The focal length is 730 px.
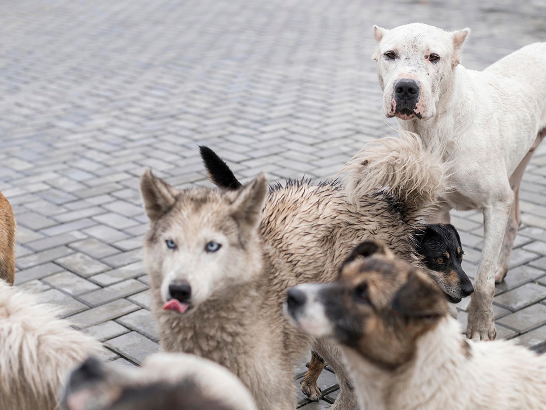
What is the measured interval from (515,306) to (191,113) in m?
5.81

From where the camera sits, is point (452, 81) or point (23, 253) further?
point (23, 253)

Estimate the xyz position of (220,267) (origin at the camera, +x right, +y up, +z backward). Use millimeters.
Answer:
(-226, -271, -3193)

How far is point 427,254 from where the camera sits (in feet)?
14.4

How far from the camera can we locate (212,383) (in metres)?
1.98

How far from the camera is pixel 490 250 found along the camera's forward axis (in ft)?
15.7

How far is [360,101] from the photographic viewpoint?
34.2ft

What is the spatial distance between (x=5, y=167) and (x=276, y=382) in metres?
5.58

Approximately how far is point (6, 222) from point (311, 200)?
2361 mm

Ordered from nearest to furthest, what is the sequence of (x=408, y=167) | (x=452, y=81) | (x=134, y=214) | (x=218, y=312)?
1. (x=218, y=312)
2. (x=408, y=167)
3. (x=452, y=81)
4. (x=134, y=214)

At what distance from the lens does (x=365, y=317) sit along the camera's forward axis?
8.97 ft

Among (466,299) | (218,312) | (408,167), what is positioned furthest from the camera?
(466,299)

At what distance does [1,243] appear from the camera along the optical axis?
16.8 feet

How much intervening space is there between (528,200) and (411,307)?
5024 millimetres

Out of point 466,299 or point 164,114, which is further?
point 164,114

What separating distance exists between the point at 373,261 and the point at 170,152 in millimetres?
5911

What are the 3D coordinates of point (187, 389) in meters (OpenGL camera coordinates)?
(-0.22, -0.47, -1.89)

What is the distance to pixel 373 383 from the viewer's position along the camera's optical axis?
292cm

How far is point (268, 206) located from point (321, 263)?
1.64ft

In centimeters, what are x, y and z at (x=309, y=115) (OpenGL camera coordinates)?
(50, 121, -983)

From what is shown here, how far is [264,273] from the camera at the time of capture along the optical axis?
3.56 m

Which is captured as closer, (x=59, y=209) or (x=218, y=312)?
(x=218, y=312)

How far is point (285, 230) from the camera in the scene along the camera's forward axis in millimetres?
3872
